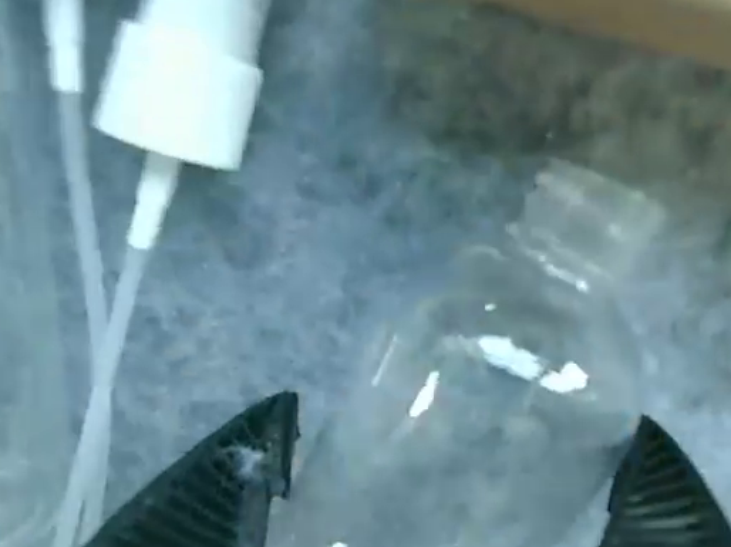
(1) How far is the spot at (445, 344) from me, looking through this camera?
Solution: 11.4 centimetres
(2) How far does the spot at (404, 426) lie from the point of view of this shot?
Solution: 11.9 centimetres
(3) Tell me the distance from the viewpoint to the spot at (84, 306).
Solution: 11.9 centimetres
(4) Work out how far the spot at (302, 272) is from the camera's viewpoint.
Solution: 11.4 centimetres
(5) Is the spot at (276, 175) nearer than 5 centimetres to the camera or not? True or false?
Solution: false
